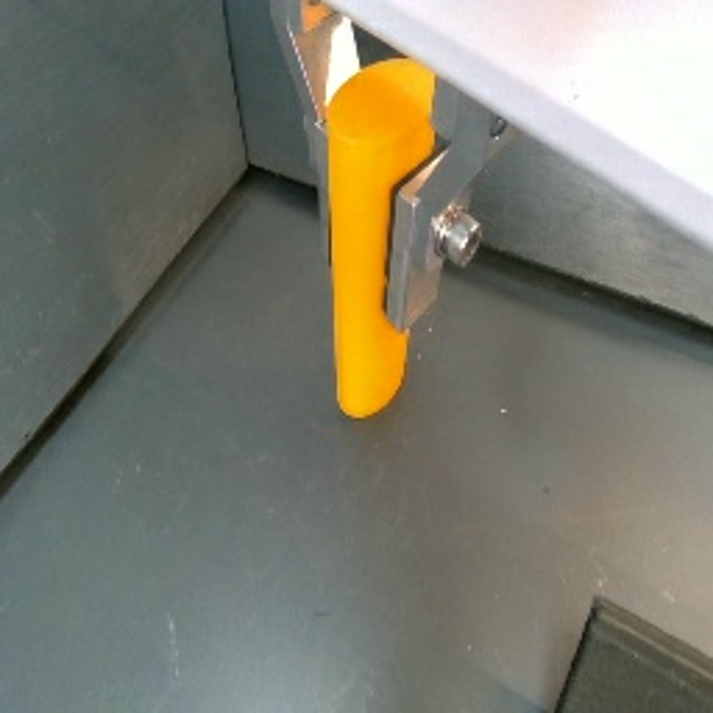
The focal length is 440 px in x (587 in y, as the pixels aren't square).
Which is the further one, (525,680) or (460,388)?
(460,388)

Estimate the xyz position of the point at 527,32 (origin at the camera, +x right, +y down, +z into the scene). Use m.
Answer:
(0.028, -0.038, 0.067)

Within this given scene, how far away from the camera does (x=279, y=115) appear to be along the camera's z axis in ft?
0.837

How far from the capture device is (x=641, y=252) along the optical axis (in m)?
0.190

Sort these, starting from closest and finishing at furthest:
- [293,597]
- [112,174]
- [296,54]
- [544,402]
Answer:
1. [296,54]
2. [293,597]
3. [544,402]
4. [112,174]

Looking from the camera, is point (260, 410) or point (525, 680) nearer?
point (525, 680)

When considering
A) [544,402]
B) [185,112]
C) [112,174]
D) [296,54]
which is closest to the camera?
[296,54]

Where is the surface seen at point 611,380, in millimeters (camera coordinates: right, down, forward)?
(114, 7, 187)

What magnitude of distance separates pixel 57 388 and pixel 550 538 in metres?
0.206

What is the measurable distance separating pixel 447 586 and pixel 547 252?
0.125 metres

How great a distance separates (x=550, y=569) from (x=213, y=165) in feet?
0.735

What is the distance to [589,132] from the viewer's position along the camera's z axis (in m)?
0.063

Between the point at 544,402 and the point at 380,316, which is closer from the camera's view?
the point at 380,316

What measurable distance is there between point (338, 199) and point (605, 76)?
0.253 feet

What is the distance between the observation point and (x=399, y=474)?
172 millimetres

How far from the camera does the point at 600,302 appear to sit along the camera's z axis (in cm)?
20.7

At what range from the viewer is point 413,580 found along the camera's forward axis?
0.502ft

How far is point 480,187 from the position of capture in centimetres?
21.3

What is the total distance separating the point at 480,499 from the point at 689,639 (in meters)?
0.070

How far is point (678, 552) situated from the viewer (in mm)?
152

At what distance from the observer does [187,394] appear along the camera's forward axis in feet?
0.646

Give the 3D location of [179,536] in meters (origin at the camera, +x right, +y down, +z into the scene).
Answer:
(-0.064, 0.050, 0.165)

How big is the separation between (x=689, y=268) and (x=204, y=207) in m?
0.235
